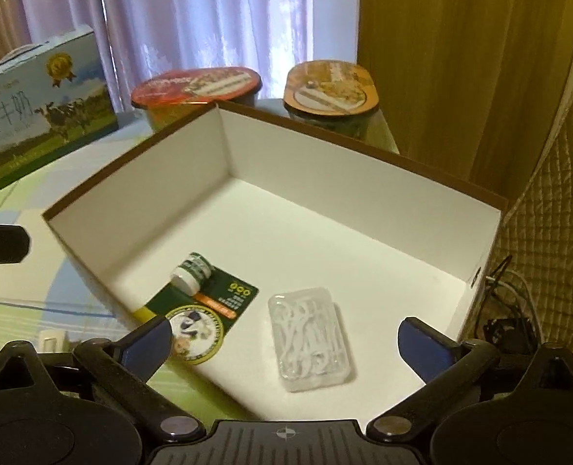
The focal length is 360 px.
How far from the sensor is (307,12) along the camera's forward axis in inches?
47.88

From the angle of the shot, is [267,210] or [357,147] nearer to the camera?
[357,147]

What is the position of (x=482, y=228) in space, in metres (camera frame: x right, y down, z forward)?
(0.178, -0.004, 0.299)

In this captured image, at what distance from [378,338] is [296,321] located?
0.260 ft

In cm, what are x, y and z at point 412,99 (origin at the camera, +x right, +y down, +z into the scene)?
(24.7, -26.2, 65.8)

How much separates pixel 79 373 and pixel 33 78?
593 mm

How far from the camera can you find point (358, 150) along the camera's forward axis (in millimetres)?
338

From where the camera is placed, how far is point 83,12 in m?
1.115

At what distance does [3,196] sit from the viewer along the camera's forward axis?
0.504 meters

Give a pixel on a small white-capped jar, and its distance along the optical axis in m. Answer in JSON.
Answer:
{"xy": [188, 274], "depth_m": 0.345}

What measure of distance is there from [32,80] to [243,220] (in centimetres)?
43.2

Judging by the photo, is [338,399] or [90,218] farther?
[90,218]

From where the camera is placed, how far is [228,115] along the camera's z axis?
1.383 feet

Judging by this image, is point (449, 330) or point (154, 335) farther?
point (449, 330)

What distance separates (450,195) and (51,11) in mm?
1648

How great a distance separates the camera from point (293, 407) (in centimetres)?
28.0

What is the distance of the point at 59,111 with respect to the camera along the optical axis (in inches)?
20.37

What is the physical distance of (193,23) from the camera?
1.247 m
